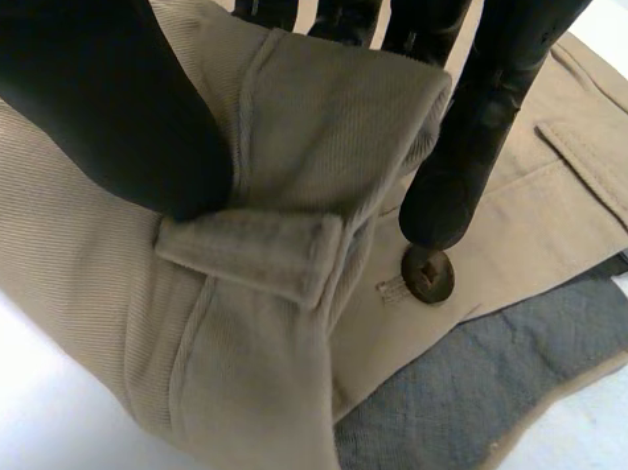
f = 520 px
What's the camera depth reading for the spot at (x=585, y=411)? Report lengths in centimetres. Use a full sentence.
The photo places the spot at (x=585, y=411) at a depth of 16.8 cm.
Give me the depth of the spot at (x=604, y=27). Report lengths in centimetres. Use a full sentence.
The camera is separated from the spot at (x=604, y=27) by 44.7 cm.
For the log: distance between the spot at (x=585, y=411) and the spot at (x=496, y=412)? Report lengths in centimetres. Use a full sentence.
Between the spot at (x=585, y=411) and the spot at (x=496, y=412), the distance is 3.4 cm.
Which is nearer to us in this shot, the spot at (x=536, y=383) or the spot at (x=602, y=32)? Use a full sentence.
Looking at the spot at (x=536, y=383) and the spot at (x=602, y=32), what sits nearer the lens is the spot at (x=536, y=383).
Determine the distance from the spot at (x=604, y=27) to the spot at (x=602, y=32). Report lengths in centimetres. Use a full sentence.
A straight line from the spot at (x=604, y=27) to the spot at (x=602, y=32) would be 2.1 cm long.
